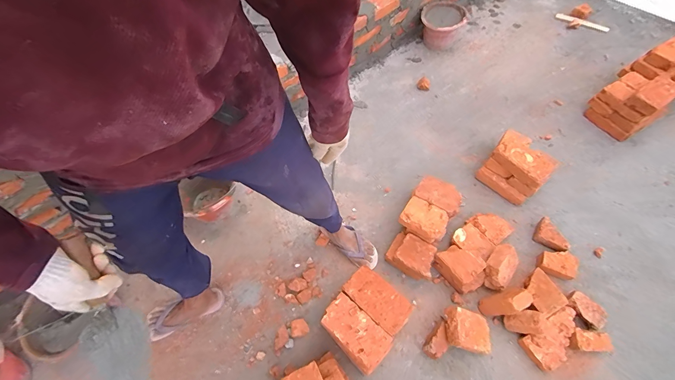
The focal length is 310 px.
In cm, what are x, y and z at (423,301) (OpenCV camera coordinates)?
(29.3, 37.8, 105.5)

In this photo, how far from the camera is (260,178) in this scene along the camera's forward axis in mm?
584

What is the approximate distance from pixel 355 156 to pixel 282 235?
472mm

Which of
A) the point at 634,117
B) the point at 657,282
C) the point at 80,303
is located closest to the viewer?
the point at 80,303

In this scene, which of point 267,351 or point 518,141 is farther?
point 518,141

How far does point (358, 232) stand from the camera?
117.0cm

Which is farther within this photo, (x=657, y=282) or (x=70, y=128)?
(x=657, y=282)

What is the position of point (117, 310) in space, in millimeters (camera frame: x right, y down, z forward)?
(-376, 206, 530)

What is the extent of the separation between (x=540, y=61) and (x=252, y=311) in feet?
6.18

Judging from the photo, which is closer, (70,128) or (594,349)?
(70,128)

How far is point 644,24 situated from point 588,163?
3.599 ft

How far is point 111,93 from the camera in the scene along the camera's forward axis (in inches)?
8.74

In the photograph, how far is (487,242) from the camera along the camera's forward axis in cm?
108.6

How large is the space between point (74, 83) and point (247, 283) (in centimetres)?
98.2

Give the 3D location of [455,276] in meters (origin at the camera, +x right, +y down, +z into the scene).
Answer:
(0.385, 0.281, 1.008)

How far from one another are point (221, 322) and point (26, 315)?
0.53 metres

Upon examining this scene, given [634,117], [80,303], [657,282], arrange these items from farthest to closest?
[634,117], [657,282], [80,303]

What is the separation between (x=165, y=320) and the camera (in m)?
0.98

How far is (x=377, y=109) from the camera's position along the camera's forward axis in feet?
4.99

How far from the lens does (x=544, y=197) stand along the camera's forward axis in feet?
4.05

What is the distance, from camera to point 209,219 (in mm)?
1177

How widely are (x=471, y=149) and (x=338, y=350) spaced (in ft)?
3.21

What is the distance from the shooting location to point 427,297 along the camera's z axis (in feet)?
3.48
